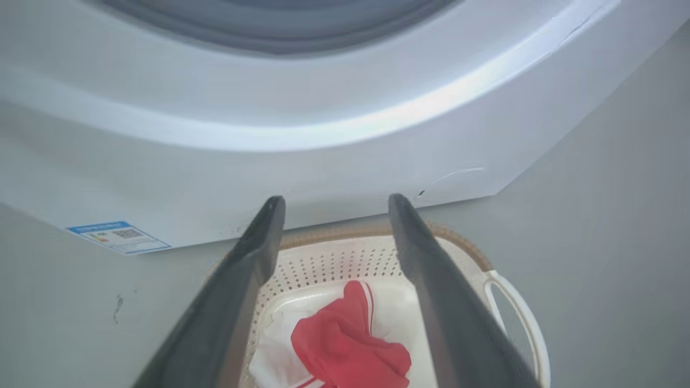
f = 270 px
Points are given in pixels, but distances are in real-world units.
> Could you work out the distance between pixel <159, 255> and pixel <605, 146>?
0.914 m
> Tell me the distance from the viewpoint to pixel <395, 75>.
0.223 m
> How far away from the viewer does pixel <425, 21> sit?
0.186 m
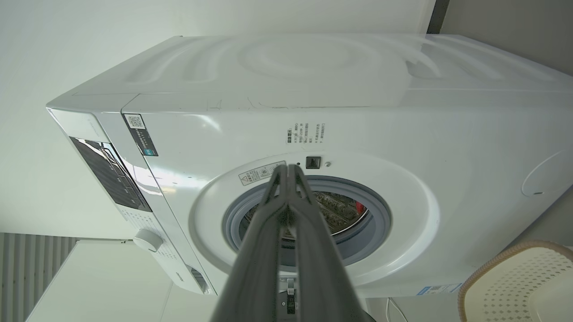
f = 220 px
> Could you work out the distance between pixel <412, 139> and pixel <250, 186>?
0.252 m
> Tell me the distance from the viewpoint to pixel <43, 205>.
1.208 m
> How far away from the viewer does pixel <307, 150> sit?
0.301 m
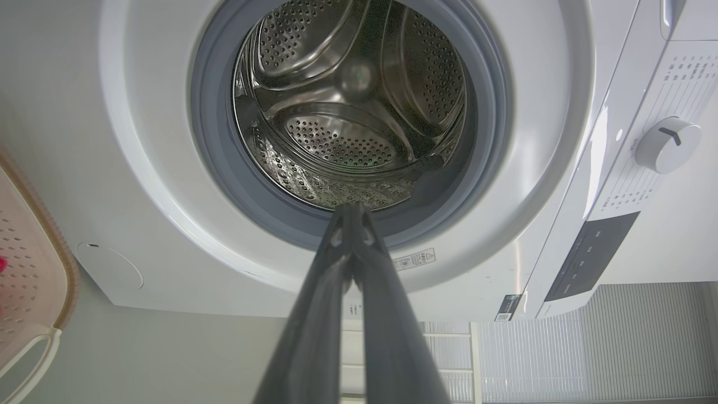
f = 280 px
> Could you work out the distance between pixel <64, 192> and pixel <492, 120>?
0.538 m
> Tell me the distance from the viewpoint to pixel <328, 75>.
0.633 m
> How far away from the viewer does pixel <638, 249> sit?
0.380 m
